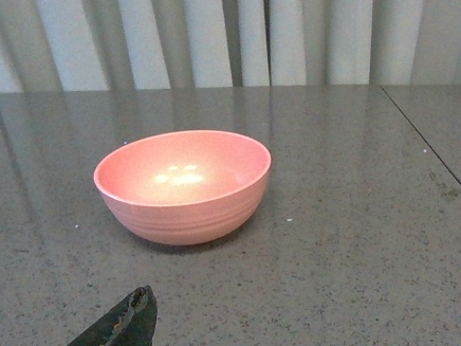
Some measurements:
Looking at the picture, what's the actual width of the deep pink bowl @ column 185, row 188? Answer in cm. Tell me briefly. Answer: The deep pink bowl @ column 185, row 188 has a width of 12.0cm.
How far off is the deep pink bowl @ column 185, row 188 from whoever took this picture? Answer in cm. Tell me briefly. Answer: The deep pink bowl @ column 185, row 188 is at a depth of 39.2cm.
